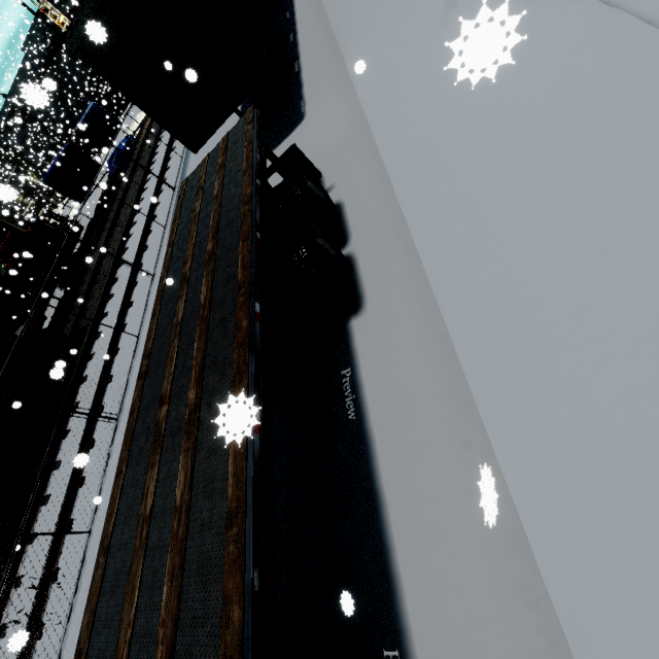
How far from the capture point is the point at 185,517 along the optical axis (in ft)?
8.00

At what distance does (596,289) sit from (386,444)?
222 cm

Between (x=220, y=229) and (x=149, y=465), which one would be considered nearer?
(x=149, y=465)

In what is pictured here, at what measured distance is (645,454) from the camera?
188 centimetres

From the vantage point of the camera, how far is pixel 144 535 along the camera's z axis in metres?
2.67

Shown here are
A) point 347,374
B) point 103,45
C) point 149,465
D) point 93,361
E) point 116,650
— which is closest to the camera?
point 116,650

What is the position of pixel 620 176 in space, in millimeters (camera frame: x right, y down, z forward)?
(2221, -1167, 2516)

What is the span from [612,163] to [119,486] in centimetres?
519

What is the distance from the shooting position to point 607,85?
286 cm

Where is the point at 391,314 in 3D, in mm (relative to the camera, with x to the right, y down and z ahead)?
(751, -180, 3973)

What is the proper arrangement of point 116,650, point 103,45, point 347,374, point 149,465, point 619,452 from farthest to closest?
1. point 103,45
2. point 347,374
3. point 149,465
4. point 116,650
5. point 619,452

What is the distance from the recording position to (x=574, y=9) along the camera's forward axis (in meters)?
3.41

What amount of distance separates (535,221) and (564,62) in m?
1.85

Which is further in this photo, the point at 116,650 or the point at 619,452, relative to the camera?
the point at 116,650

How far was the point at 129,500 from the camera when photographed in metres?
3.06

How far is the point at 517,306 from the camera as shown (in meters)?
2.63

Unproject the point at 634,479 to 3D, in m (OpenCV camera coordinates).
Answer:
(1.73, 0.85, 1.87)

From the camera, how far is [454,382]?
10.5 ft

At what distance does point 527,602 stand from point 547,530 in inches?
28.8

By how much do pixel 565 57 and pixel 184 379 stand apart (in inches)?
194

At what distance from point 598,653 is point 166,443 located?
3.25 metres

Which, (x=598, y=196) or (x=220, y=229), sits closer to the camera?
(x=598, y=196)

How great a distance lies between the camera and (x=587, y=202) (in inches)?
102
